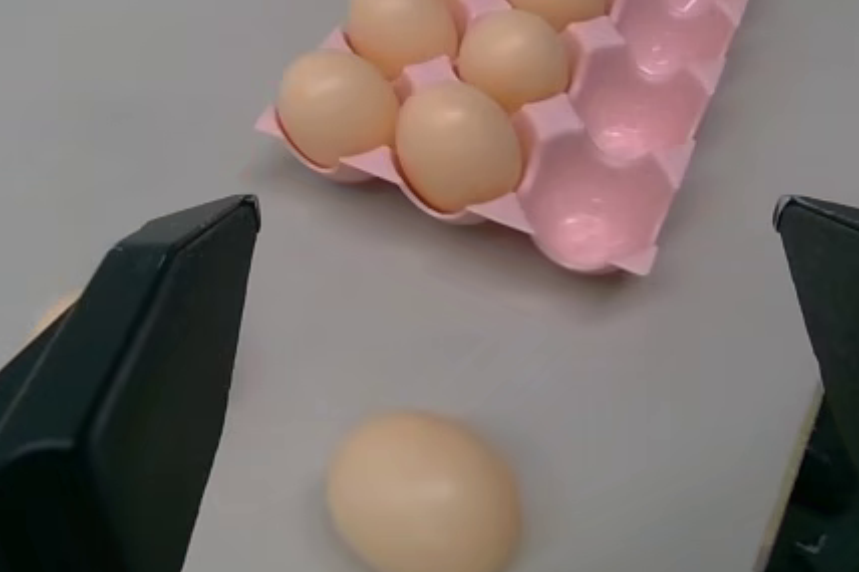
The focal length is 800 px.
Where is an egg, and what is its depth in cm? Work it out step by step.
Location: (424, 496)
Opposite edges: (334, 455), (517, 547)
Span in pixels = √((517 - 334)² + (547 - 455)²) = 205 px
Real span ≈ 4.8 cm
Depth = focal length · real span / span in pixels = 800 · 4.8 / 205 = 18.7 cm
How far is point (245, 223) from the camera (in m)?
0.100
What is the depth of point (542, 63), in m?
0.262
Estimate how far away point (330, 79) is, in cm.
24.8
